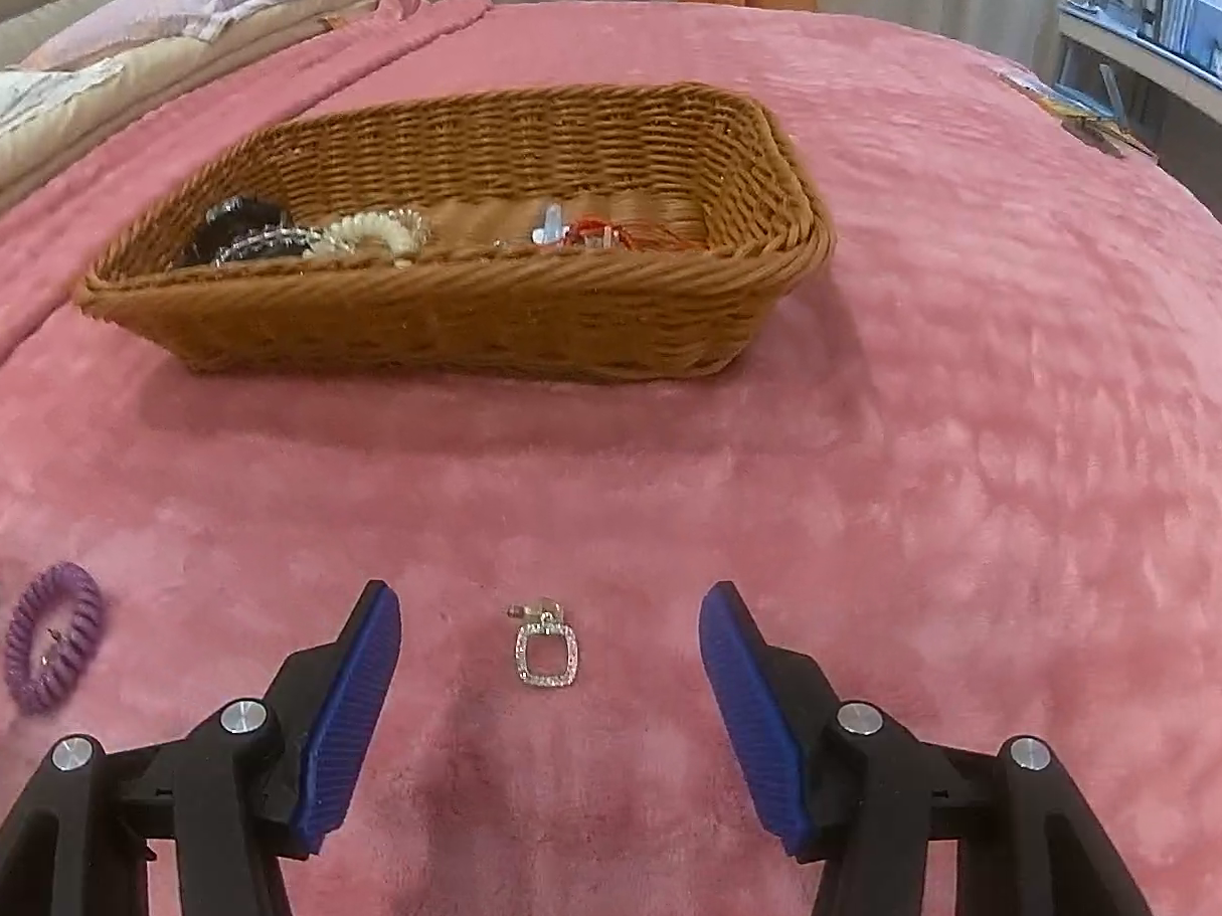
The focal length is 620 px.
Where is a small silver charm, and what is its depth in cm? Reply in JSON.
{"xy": [542, 620], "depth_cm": 14.8}
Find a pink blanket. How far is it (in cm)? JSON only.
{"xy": [1034, 467], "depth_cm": 16.3}
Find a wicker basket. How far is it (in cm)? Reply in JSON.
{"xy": [693, 162], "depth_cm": 27.9}
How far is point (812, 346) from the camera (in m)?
0.211
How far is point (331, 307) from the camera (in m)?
0.170
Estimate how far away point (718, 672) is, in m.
0.107
